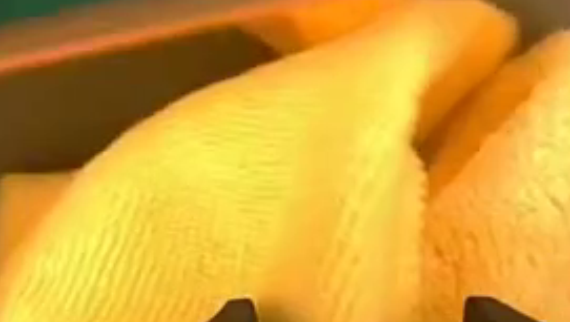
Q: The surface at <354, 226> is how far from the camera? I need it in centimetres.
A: Approximately 10.3 cm.
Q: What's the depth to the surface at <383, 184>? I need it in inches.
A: Estimated at 4.1 in.
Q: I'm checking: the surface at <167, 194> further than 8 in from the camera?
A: No
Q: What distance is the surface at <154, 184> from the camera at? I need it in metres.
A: Somewhere near 0.115 m.
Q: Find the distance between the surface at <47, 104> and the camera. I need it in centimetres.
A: Its depth is about 17.3 cm.
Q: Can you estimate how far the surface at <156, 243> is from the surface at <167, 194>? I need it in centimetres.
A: Best guess: 0.8 cm.
